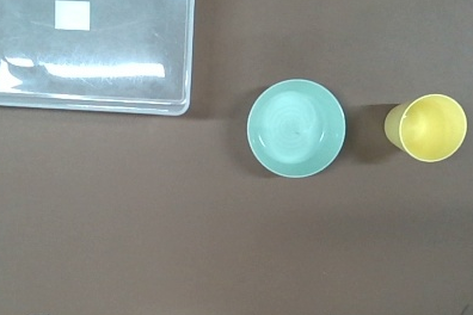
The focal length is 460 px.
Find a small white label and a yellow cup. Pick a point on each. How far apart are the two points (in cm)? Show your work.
Small white label: pixel (72, 13), depth ~ 59.1 cm
Yellow cup: pixel (424, 127), depth ~ 59.5 cm
Gap across the image ~ 47.6 cm
Depth gap = 59.5 - 59.1 = 0.4 cm
Total distance = sqrt(gap across the image**2 + depth gap**2) = sqrt(47.6**2 + 0.4**2) = 47.6 cm
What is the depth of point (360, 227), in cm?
62.4
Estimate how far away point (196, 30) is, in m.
0.59
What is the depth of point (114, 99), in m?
0.60
